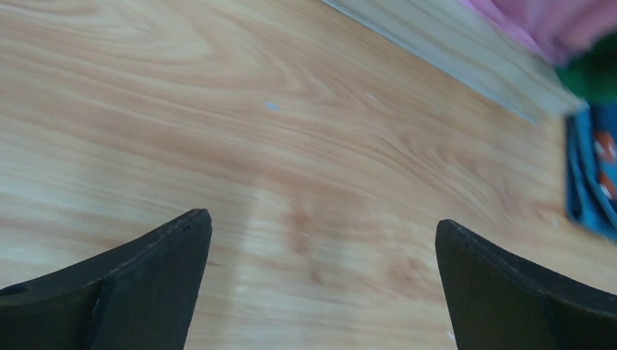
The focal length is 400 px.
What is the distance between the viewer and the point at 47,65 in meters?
0.208

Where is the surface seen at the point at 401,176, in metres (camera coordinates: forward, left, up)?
(0.293, -0.070, -0.001)

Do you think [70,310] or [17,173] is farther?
[17,173]

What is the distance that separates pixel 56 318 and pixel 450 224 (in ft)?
0.368

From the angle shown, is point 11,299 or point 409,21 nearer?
point 11,299

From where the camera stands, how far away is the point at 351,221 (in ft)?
0.873

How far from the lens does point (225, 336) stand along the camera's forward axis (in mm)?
215

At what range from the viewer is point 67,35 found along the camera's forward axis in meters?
0.216

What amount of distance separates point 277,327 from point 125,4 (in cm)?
20.5

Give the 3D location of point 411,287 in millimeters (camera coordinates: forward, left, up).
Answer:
(275, -72, -78)

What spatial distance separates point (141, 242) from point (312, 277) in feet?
0.492

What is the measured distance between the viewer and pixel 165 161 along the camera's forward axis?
223 mm

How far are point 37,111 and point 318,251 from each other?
0.555 feet

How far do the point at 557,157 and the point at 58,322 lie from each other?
0.436 meters

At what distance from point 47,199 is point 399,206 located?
213 mm

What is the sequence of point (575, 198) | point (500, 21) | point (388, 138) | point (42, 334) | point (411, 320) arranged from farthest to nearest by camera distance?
point (575, 198), point (500, 21), point (388, 138), point (411, 320), point (42, 334)

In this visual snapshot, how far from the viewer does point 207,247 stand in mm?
151

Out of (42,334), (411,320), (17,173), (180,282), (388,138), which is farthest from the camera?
(388,138)

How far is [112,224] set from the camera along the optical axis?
20.4 cm

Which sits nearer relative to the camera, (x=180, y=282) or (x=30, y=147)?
(x=180, y=282)

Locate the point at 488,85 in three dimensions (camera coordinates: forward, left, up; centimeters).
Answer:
(34.5, -16.0, 7.9)

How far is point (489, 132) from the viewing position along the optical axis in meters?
0.350

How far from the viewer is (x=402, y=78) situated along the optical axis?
1.040 feet
